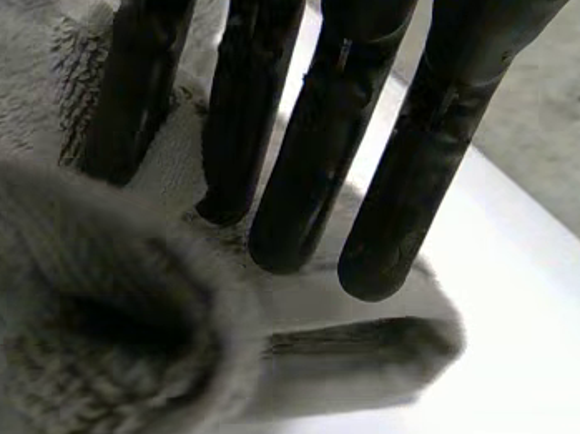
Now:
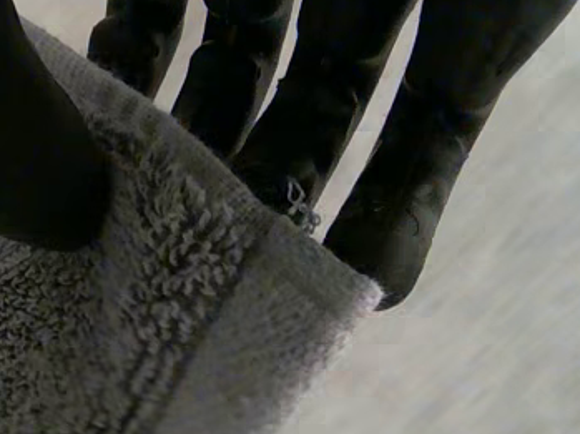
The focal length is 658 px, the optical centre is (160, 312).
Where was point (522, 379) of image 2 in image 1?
out of view
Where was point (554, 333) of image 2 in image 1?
out of view
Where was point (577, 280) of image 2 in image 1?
out of view
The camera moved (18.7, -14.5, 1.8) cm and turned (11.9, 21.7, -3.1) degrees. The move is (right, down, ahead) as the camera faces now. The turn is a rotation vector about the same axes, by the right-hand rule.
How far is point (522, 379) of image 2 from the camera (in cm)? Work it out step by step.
In image 1: out of view, so can't triangulate
Depth: about 50.3 cm
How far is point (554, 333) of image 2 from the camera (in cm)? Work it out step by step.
In image 1: out of view, so can't triangulate
Depth: about 49.5 cm
